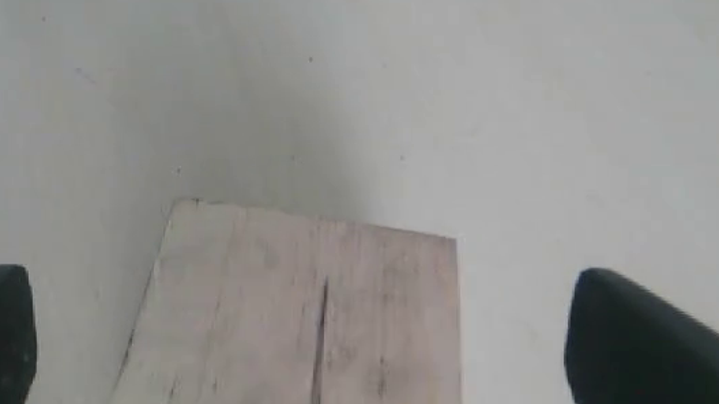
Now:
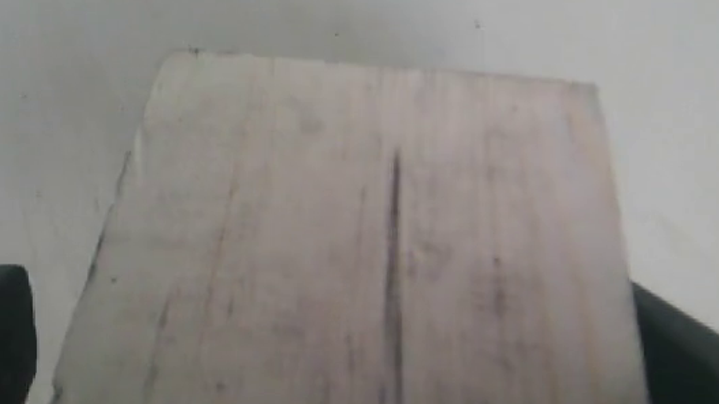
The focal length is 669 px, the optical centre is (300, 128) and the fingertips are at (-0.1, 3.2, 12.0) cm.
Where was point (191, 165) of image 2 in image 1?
[192, 285]
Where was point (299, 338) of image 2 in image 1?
out of view
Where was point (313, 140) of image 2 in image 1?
[273, 271]
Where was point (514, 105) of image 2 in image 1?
[403, 251]
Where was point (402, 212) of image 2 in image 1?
[327, 324]
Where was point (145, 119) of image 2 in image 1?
[161, 250]
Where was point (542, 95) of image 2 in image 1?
[422, 245]
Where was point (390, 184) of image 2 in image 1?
[320, 304]
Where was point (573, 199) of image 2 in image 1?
[434, 319]
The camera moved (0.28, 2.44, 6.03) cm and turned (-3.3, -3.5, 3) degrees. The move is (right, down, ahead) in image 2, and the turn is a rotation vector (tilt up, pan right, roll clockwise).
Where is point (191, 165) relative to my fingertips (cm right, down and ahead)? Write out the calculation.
In image 1: (192, 285)
Lens distortion: small
Without the rotation = (192, 285) rotated by (3.3, 3.5, -3) degrees = (242, 248)
Shift in y = 248 - 165 = 83 px
Pixels from centre = 248 - 128 = 120 px
Depth = (focal length * move down - pixels from centre * move ahead) / shift = (669 * 2.44 - 120 * 6.03) / 83 = (1632.36 - 723.6) / 83 = 908.76 / 83 = 10.9 cm
Right of the camera = (x - centre x) * depth / focal length = (191 - 300) * 10.9 / 669 = -1.8 cm
Down from the camera = (y - centre y) * depth / focal length = (165 - 128) * 10.9 / 669 = 0.6 cm
Offset = (right, down, depth) - fingertips = (-1.8, 0.6, 10.9) - (-0.1, 3.2, 12.0) = (-1.7, -2.6, -1.1) cm
If I closed now, would that point be between the fingertips? no
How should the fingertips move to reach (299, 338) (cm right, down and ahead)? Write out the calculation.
In image 1: out of view, so can't triangulate
Depth by eye: about 9.4 cm
Right of the camera = (x - centre x) * depth / focal length = (299 - 300) * 9.4 / 669 = 0.0 cm
Down from the camera = (y - centre y) * depth / focal length = (338 - 128) * 9.4 / 669 = 3.0 cm
Offset = (right, down, depth) - fingertips = (0.0, 3.0, 9.4) - (-0.1, 3.2, 12.0) = (0.1, -0.2, -2.6) cm
If I closed now, would that point be between the fingertips? maybe
